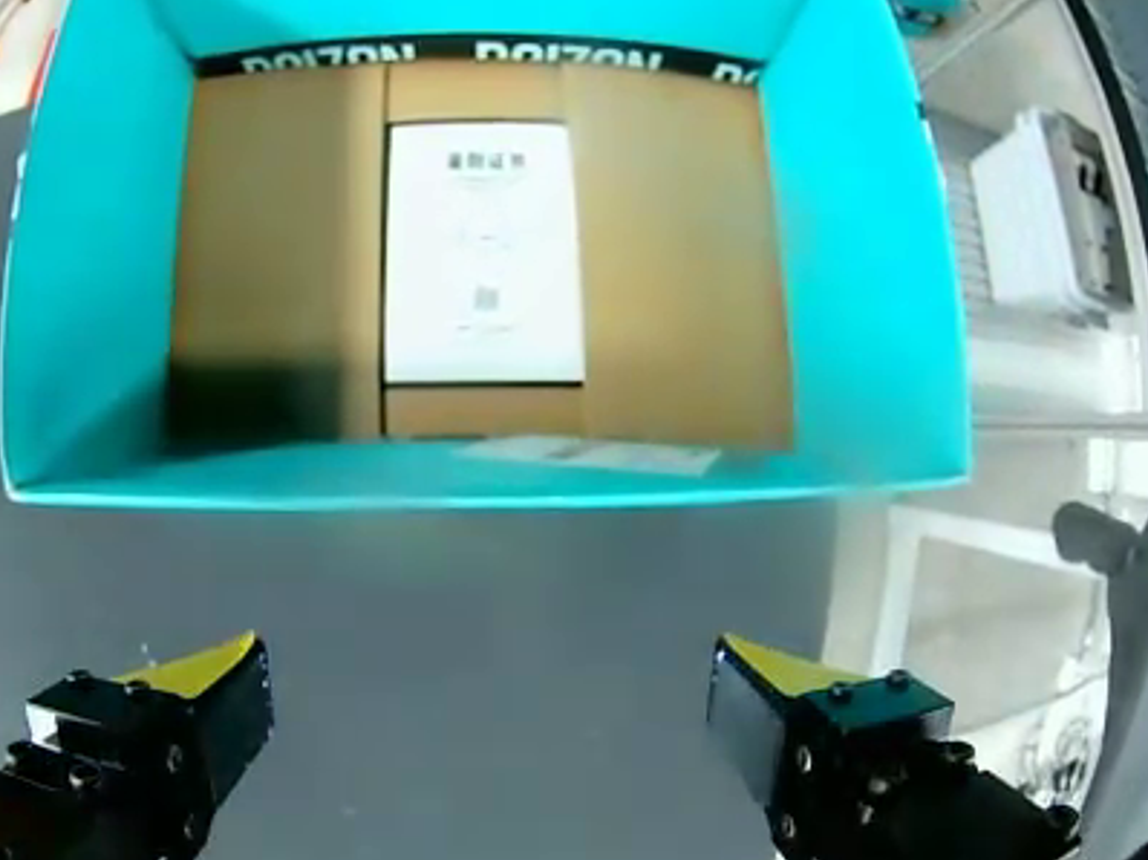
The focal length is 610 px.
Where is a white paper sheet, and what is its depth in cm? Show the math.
Location: (480, 258)
Edge pixels: (385, 253), (578, 253)
Span in the image = 578 - 385 = 193 px
Physical span: about 11.4 cm
Depth = focal length * physical span / span in the image = 610 * 11.4 / 193 = 36.0 cm
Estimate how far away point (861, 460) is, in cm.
27.3
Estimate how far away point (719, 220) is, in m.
0.346
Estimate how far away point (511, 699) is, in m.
0.352
